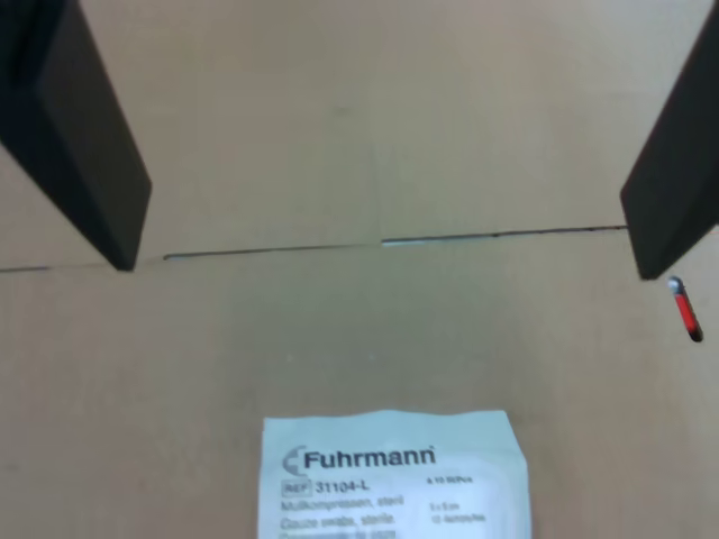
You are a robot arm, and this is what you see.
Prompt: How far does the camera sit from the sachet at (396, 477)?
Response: Around 21.7 cm.

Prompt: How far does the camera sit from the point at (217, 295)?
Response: Around 25.5 cm.

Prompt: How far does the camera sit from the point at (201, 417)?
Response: Around 22.9 cm.

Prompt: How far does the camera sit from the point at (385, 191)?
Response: Around 28.5 cm.

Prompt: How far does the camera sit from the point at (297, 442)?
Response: Around 22.5 cm.

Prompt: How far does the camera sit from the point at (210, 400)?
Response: Around 23.3 cm.

